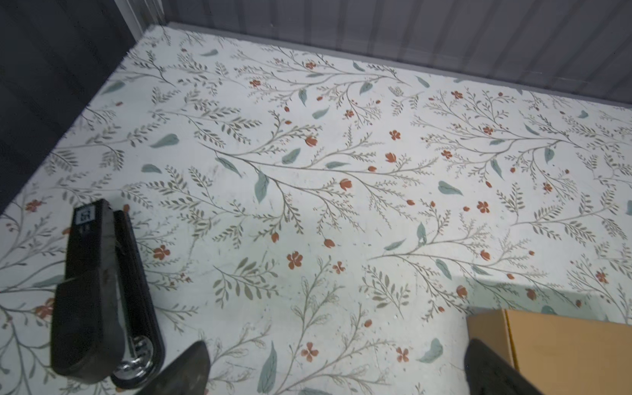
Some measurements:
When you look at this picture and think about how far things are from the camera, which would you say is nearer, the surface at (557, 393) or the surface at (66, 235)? surface at (557, 393)
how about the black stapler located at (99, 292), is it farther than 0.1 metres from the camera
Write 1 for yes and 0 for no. 1
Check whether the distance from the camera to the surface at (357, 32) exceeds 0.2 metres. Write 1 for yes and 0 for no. 1
